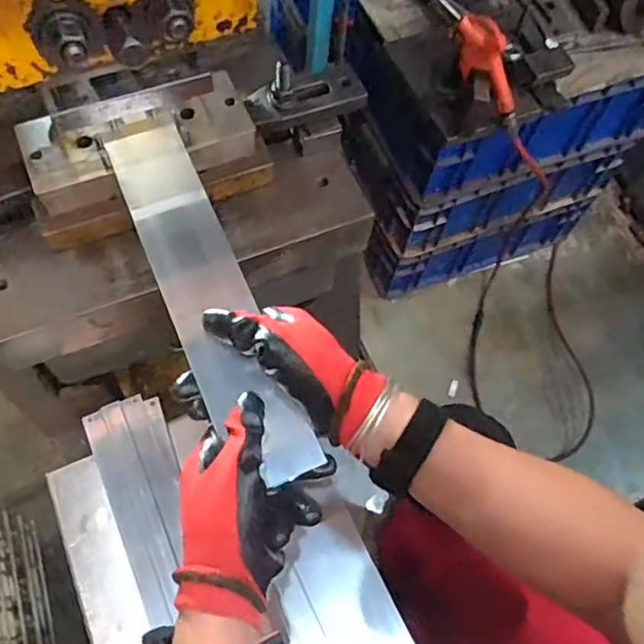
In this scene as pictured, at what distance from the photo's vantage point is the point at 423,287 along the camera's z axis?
4.317ft

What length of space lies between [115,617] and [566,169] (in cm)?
102.2

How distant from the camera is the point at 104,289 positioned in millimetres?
514

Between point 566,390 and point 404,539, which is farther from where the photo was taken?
point 566,390

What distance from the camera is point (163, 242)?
1.556 ft

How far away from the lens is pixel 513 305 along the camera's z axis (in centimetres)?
127.6

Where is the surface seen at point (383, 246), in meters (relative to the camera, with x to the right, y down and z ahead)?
(0.123, -0.150, 1.219)

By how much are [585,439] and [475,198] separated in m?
0.532

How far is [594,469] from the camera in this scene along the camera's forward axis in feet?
3.909

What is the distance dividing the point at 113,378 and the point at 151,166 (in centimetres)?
54.9

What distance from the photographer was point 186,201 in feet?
1.606

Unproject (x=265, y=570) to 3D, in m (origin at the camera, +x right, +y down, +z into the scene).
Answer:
(-0.035, 0.151, 0.371)

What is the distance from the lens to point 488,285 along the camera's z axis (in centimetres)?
131.8

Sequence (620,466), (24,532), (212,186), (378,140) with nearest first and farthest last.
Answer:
(212,186)
(24,532)
(378,140)
(620,466)

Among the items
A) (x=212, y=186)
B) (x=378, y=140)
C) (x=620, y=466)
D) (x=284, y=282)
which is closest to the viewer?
(x=212, y=186)

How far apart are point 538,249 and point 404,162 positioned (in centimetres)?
51.6

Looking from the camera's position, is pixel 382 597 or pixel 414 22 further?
pixel 414 22

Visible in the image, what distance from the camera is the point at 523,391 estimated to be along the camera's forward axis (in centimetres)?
121.9

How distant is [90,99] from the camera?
434 millimetres

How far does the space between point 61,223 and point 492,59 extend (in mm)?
535

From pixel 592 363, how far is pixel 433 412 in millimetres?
964

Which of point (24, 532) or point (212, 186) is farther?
point (24, 532)

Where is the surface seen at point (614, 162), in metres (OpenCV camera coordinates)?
(0.553, -0.302, 1.152)
